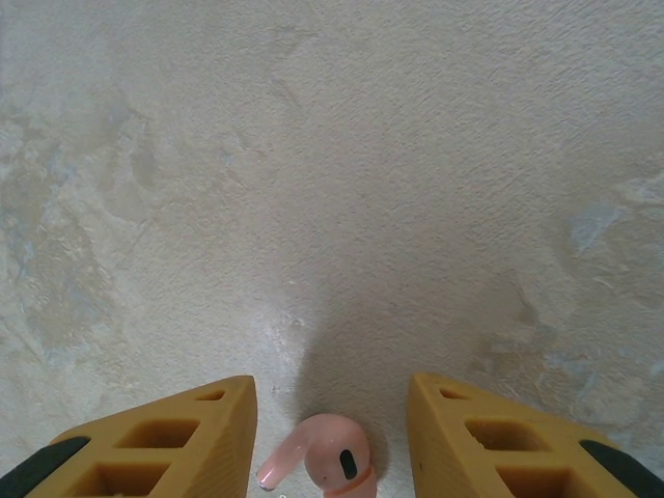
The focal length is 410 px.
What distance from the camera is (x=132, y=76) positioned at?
125mm

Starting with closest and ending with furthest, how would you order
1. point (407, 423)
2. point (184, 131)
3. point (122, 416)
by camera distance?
point (122, 416)
point (407, 423)
point (184, 131)

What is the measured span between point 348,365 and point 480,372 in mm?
31

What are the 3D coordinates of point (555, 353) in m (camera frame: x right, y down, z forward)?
(0.047, 0.022, 0.084)

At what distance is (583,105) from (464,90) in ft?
0.08

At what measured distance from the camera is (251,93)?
0.360 feet

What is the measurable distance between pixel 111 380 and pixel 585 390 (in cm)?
13.2

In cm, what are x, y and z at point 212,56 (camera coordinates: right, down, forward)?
(-3.3, -5.4, 11.4)

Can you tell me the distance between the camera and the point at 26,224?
14.5 centimetres

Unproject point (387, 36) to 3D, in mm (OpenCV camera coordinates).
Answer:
(14, -50, 96)

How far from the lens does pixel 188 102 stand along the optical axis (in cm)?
11.8

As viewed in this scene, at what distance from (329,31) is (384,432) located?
0.10 meters

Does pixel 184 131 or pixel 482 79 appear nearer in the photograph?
pixel 482 79

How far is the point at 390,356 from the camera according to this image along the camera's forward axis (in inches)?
3.82

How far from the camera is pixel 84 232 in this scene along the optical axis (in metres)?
0.13

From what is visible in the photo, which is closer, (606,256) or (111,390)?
(606,256)

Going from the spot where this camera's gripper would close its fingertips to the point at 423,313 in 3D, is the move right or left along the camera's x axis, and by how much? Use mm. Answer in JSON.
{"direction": "right", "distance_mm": 21}

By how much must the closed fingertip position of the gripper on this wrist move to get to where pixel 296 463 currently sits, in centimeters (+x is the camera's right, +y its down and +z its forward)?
(-0.9, 1.9, 0.6)

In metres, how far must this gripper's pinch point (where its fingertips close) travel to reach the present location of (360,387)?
0.009

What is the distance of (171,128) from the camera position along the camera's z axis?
0.12 metres

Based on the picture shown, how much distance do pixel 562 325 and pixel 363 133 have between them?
0.06 meters

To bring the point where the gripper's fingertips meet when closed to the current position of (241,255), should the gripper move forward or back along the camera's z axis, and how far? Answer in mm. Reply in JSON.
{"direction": "forward", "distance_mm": 18}

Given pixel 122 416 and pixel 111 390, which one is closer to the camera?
pixel 122 416

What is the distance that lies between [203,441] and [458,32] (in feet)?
0.31

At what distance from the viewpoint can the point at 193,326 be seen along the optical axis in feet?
0.39

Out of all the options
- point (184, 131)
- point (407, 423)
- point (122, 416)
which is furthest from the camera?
point (184, 131)

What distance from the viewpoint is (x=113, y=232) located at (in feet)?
0.42
